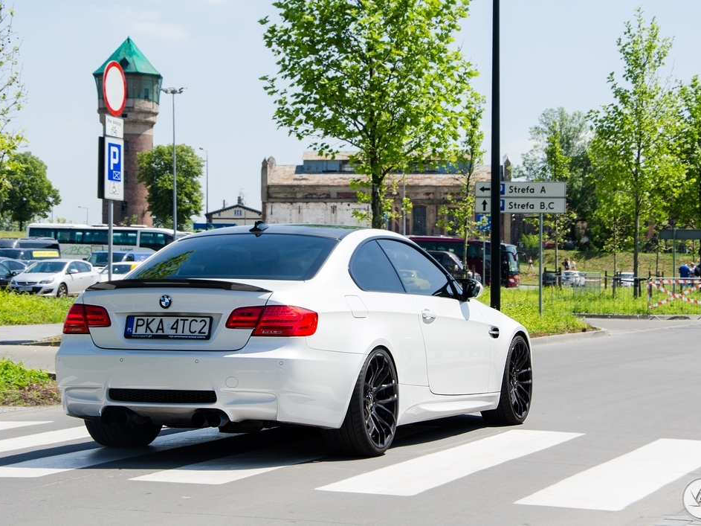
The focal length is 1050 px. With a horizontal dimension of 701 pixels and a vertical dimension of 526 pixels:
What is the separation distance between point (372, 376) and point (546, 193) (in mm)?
16631

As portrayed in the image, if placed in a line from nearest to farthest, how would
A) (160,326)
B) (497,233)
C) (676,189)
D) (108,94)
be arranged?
(160,326), (108,94), (497,233), (676,189)

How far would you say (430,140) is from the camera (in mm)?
22929

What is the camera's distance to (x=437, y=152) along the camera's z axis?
2323 cm

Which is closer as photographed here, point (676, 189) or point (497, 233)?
point (497, 233)

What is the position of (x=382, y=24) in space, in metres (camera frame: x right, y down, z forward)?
(0.67, -5.00, 22.02)

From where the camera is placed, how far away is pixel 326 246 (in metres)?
7.02

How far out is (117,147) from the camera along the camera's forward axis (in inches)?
562

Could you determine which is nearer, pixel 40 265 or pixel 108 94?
pixel 108 94

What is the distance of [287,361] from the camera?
20.1ft

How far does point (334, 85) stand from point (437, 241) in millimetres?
46350

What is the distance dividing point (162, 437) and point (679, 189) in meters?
31.5

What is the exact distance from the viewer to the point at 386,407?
6.91 metres

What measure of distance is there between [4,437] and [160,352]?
239cm

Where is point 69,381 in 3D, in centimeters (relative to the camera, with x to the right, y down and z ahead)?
(-178, 75, 658)

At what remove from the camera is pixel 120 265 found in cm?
4687

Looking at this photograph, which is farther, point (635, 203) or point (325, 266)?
point (635, 203)

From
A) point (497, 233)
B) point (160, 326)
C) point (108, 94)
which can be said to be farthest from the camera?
point (497, 233)

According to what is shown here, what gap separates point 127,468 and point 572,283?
2820 cm

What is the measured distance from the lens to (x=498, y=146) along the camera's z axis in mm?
20010

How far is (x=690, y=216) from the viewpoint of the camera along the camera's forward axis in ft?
149

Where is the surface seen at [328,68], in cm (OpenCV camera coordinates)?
(-46, -412, 2229)

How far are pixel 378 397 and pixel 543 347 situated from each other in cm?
1244
